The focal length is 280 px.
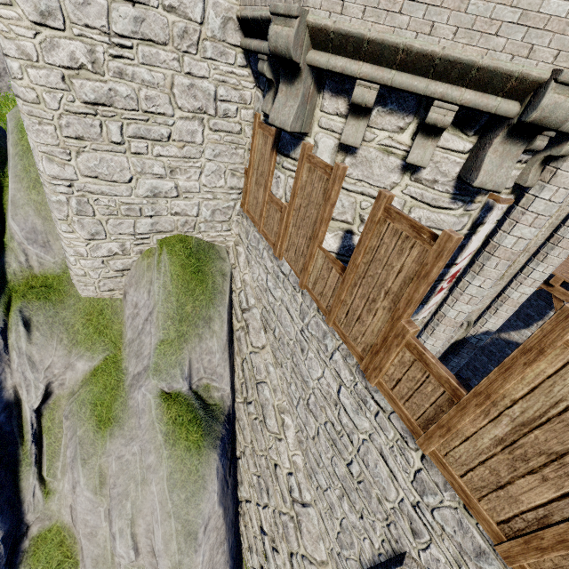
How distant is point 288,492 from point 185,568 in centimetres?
272

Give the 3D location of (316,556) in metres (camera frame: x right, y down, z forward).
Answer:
(0.65, 5.56, 5.82)

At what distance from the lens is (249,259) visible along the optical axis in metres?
7.44

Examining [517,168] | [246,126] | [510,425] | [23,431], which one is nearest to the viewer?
[510,425]

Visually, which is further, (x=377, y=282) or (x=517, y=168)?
(x=517, y=168)

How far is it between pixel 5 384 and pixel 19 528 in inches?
132

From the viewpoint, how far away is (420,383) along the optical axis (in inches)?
128

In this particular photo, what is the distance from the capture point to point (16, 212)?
7.01m

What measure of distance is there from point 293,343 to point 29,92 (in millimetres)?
6257

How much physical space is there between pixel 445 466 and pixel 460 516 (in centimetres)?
54

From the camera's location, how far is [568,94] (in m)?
3.23

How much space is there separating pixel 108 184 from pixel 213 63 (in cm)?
314

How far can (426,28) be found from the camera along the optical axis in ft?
10.9

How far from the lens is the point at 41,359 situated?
22.2 ft

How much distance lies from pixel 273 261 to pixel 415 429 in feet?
13.2

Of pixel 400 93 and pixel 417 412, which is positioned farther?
pixel 400 93

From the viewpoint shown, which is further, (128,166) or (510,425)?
(128,166)

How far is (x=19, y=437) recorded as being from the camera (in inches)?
261

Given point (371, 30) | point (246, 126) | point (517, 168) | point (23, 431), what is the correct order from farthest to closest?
point (23, 431), point (246, 126), point (517, 168), point (371, 30)

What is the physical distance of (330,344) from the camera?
4.72 metres

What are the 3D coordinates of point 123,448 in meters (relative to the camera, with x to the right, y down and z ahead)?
(-3.65, 3.71, 6.44)

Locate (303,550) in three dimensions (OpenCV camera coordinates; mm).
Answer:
(411, 5722, 6113)

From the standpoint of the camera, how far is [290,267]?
5.58m
